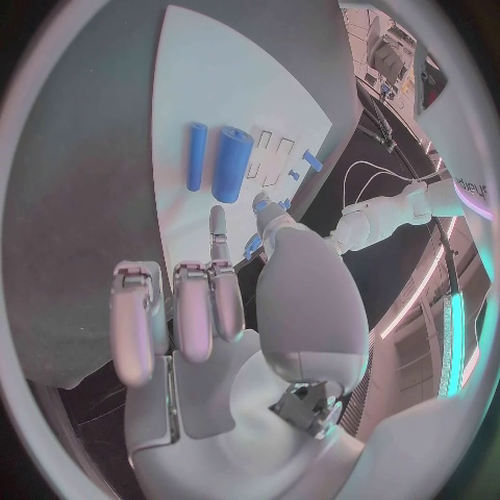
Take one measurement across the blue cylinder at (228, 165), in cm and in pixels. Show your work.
Physical span ~ 2.8 cm
Endpoints: (216, 162), (245, 169)
Span in pixels = sqrt((245 - 216)**2 + (169 - 162)**2) = 30 px
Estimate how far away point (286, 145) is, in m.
0.18
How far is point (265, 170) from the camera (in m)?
0.19
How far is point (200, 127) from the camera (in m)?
0.09
